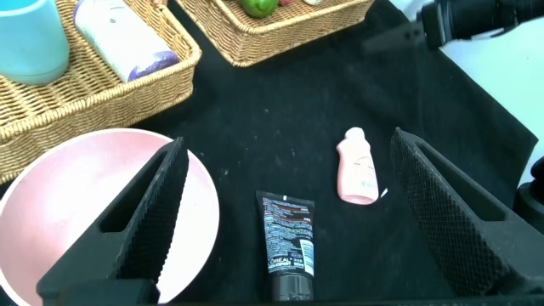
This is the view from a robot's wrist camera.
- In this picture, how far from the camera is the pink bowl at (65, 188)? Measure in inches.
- Roughly 9.0 in.
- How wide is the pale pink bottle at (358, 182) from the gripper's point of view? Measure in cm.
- Roughly 4.8 cm.
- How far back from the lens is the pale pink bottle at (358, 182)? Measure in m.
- Roughly 0.353 m.
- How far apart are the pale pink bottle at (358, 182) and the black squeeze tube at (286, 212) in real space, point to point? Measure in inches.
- Roughly 4.2 in.
